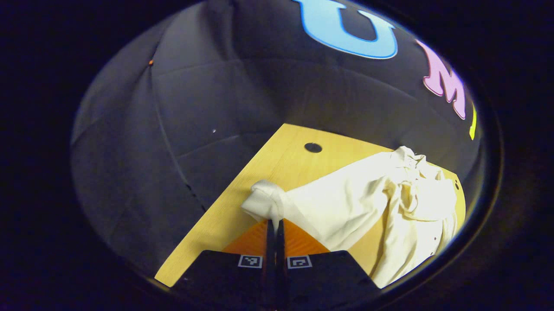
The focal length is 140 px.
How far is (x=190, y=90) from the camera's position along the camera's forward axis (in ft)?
1.086

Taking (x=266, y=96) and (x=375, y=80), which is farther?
(x=266, y=96)

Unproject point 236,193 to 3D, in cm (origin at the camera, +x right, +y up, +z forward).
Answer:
(-8.2, -8.0, 26.3)

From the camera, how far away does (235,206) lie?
23.8 centimetres

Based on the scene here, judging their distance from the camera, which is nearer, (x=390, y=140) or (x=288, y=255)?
(x=288, y=255)

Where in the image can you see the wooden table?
[242, 203]

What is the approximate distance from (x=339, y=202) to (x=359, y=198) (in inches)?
1.75

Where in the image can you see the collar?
(404,155)

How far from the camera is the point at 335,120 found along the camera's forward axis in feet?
1.346

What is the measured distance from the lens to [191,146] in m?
0.422

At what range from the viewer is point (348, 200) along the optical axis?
0.726 feet

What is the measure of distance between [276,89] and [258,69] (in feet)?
0.329

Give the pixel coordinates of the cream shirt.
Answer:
(407, 216)

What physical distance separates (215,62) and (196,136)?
310 mm

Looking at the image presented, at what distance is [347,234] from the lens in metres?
0.166

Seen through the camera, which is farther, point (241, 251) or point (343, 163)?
point (343, 163)

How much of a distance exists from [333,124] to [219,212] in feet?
1.428

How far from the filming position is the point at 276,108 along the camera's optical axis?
1.496 ft

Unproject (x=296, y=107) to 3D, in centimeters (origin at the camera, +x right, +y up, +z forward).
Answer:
(6.5, 19.7, 43.0)

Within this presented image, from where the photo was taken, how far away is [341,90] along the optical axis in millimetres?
327
